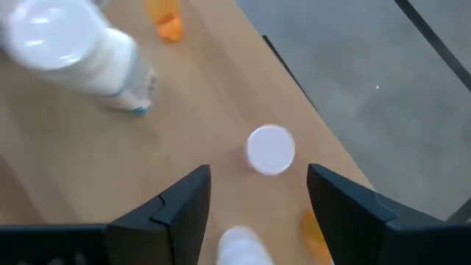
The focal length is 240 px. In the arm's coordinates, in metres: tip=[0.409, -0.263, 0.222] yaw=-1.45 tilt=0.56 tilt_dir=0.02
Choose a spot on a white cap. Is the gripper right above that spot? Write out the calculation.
White cap: pixel (270, 149)
Spot straight below the gripper: (258, 174)
Offset right in the image ≈ 0.007 m
Offset up in the image ≈ 0.013 m
Image right, in the arm's axes = (cos(yaw), sin(yaw)) = (cos(-1.45), sin(-1.45)) = (0.121, -0.993)
Image up, in the arm's axes = (-sin(yaw), cos(yaw)) = (0.993, 0.121)
Move = offset right × image right + offset up × image up = 0.007 × (0.121, -0.993) + 0.013 × (0.993, 0.121) = (0.014, -0.005) m
Target = tip + move = (0.409, -0.263) + (0.014, -0.005) = (0.423, -0.268) m
Distance to move = √(0.014² + (-0.005)²) = 0.015 m
Lined up (within 0.02 m)? 0.015 < 0.02, so yes
